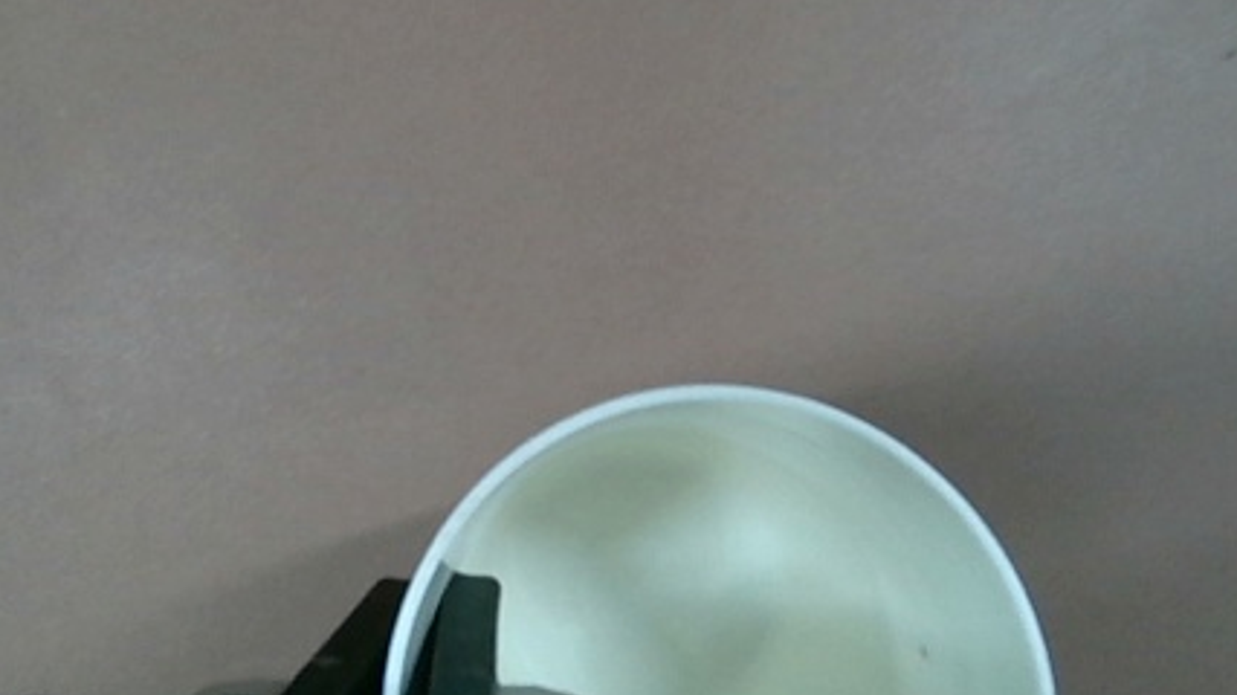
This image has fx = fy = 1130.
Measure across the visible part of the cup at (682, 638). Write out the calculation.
True size ≈ 7.7 cm
Edges: (397, 629), (1043, 651)
Size in pixels = √((1043 - 397)² + (651 - 629)²) = 646 px
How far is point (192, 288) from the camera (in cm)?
27.2
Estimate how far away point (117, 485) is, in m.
0.267
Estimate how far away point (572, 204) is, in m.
0.270
